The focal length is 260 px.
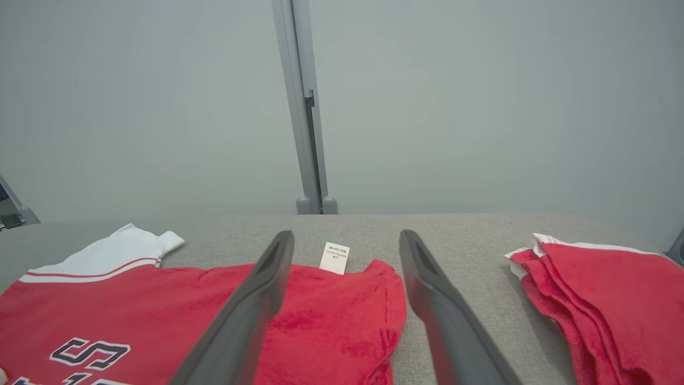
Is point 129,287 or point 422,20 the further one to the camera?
point 422,20

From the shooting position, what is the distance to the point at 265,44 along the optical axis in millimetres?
538

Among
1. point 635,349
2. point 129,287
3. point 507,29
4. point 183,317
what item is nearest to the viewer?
point 635,349

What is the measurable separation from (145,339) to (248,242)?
0.472 ft

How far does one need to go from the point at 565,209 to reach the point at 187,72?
0.950 m

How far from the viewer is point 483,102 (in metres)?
0.547

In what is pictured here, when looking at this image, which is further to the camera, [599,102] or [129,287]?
[599,102]

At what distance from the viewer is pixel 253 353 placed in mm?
68

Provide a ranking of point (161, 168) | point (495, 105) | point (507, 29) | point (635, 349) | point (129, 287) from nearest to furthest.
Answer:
point (635, 349) → point (129, 287) → point (507, 29) → point (495, 105) → point (161, 168)

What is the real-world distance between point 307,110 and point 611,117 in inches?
25.62

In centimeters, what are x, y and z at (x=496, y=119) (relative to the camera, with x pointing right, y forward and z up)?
(33.1, 56.1, 20.4)

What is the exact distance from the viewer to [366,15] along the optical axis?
19.51 inches

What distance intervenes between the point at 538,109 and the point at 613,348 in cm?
55.1

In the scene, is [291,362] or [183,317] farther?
[183,317]

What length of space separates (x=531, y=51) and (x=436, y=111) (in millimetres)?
199

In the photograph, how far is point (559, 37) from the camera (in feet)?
1.556

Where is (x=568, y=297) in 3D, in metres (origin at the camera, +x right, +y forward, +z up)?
(0.163, 0.185, -0.059)

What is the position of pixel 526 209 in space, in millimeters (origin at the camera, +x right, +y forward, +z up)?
(464, 657, 14)

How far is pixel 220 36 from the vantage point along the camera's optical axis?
537mm

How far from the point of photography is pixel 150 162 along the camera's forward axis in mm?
699

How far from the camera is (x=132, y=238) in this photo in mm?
358

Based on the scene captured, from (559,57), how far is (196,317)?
720 millimetres

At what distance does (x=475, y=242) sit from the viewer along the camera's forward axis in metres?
0.304
